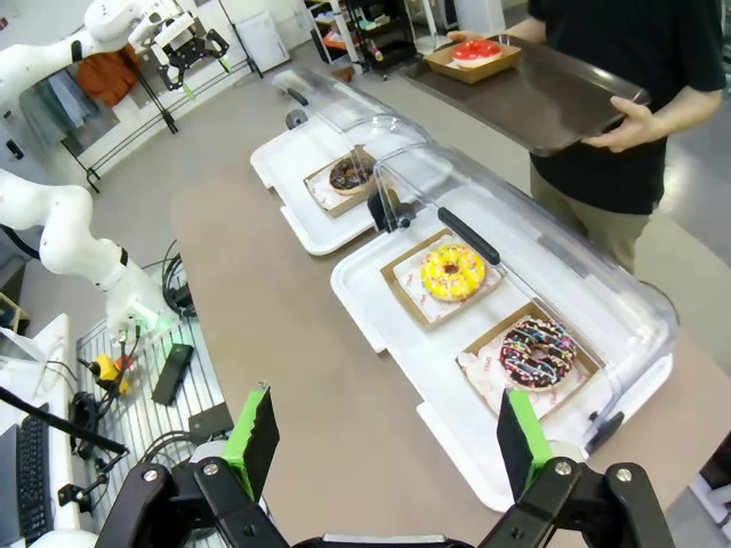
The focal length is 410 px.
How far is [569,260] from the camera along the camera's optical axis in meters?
0.37

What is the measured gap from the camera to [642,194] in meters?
0.68

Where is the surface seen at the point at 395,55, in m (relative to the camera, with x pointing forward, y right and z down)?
(2.867, 0.226, -1.762)

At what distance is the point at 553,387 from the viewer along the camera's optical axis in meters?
0.45

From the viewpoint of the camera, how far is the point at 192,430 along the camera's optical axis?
2.446 feet

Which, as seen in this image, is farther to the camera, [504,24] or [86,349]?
[504,24]

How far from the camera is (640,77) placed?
0.50 metres

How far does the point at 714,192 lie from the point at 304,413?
2098mm

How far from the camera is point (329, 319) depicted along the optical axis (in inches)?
25.36

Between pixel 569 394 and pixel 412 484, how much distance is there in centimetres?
21.6

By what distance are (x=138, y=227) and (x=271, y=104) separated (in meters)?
1.46

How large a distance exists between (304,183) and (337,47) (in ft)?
9.40

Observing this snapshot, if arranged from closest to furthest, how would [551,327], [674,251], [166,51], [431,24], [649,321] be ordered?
[649,321]
[551,327]
[166,51]
[674,251]
[431,24]

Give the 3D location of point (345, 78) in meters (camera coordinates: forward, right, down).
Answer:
(3.051, -0.169, -1.648)

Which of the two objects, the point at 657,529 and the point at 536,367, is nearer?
the point at 657,529

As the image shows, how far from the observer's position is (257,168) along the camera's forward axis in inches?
36.33

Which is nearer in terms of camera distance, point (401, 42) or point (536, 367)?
point (536, 367)

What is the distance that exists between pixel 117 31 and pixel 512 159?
1840 mm

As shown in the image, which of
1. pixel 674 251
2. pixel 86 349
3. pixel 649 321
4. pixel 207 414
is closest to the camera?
pixel 649 321

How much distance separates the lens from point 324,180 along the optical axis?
2.690ft

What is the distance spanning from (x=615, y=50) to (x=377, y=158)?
1.419ft

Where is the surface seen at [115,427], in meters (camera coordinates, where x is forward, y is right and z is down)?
(0.827, -0.602, 0.347)

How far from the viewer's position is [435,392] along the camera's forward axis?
516mm
